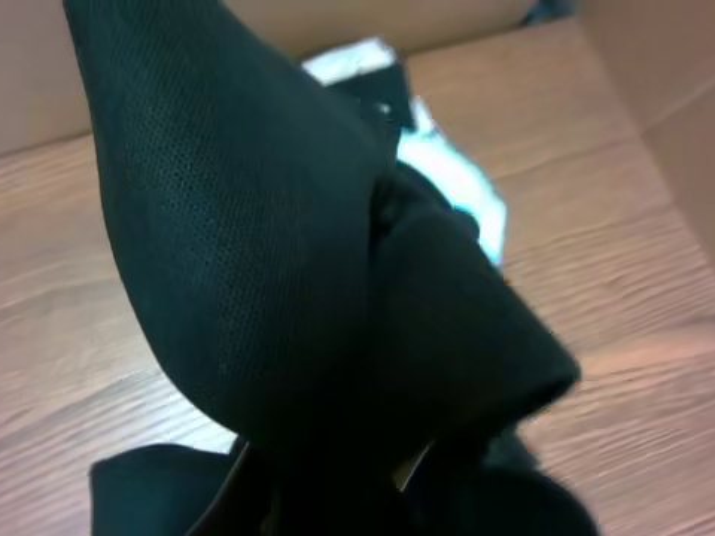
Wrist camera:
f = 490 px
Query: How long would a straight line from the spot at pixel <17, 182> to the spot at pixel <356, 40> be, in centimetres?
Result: Roughly 37.8 cm.
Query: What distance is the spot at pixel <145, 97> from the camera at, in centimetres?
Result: Roughly 7.4 cm.
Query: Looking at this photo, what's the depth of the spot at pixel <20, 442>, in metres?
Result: Roughly 0.394 m.
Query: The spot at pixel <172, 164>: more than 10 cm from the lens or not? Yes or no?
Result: No.
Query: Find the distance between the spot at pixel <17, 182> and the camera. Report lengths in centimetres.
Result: Roughly 44.9 cm.
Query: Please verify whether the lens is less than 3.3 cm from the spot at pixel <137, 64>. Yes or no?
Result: No.
